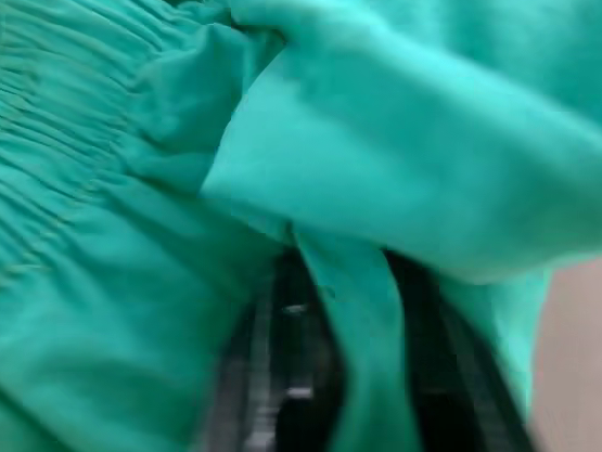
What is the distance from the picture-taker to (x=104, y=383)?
7.2 centimetres

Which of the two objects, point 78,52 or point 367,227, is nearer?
point 367,227

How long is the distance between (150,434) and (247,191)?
44mm

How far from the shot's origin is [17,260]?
78 millimetres

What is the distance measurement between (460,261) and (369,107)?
0.029 m

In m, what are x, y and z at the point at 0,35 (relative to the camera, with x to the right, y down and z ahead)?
(-0.067, -0.042, 0.092)

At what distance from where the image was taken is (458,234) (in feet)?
0.212

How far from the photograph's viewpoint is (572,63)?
76 millimetres

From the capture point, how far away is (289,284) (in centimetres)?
7.1

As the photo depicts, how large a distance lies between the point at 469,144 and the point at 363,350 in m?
0.036

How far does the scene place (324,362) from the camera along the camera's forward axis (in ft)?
0.210

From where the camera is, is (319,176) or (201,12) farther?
(201,12)

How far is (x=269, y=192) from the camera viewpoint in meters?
0.076

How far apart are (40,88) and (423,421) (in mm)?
99

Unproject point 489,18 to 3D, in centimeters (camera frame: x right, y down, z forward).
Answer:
(3.5, -3.9, 7.7)

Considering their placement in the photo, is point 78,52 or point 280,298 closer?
point 280,298

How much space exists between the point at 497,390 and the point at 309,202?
1.59 inches

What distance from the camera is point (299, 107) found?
7.7cm

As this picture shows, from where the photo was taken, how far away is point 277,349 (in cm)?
6.3

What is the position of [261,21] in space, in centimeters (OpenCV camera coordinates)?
(-0.8, -4.1, 8.4)

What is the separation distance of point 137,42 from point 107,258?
0.160 feet
